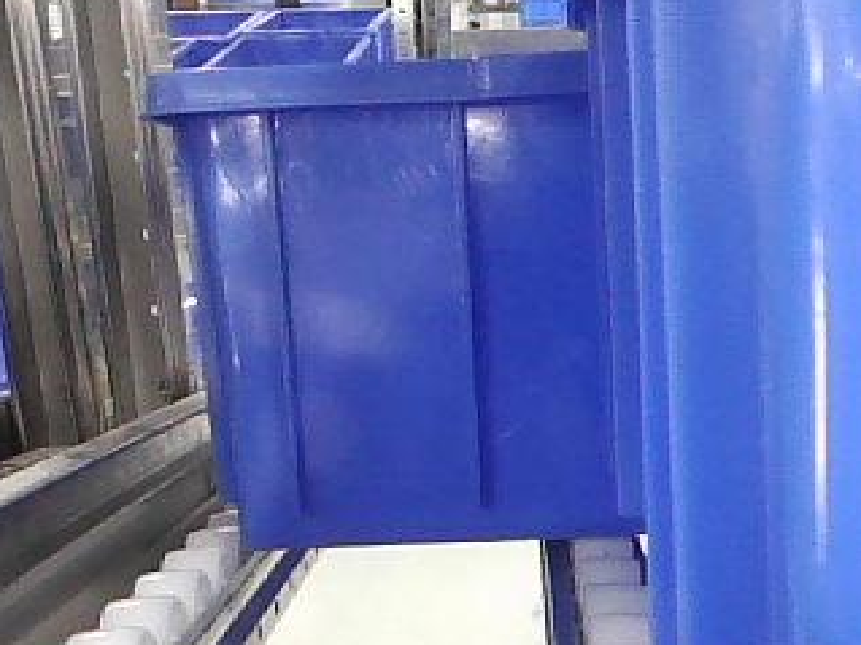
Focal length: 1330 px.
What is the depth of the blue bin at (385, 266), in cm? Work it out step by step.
Real span ≈ 17.5 cm
Edges: (365, 69), (415, 541)
Span in pixels = √((415 - 365)² + (541 - 69)²) = 475 px
Depth = focal length · real span / span in pixels = 1330 · 17.5 / 475 = 49.0 cm
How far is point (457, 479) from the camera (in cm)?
50.9
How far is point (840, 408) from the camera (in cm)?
15.8
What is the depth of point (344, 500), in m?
0.526
